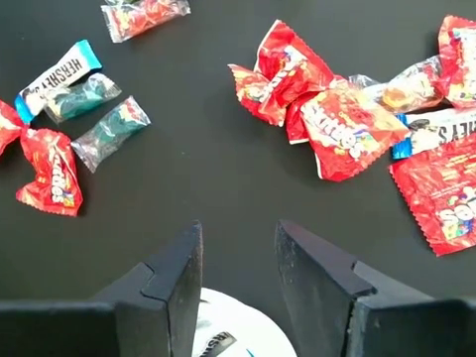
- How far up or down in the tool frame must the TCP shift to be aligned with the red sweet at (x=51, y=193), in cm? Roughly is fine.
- Shift 6cm down.
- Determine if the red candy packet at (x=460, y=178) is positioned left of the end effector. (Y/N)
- N
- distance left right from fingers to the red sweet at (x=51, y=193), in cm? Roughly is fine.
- My estimate is 16cm to the left.
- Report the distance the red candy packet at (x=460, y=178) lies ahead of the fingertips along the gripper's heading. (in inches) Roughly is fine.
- Still 4in.
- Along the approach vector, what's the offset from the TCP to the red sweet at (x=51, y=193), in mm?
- 172mm more.
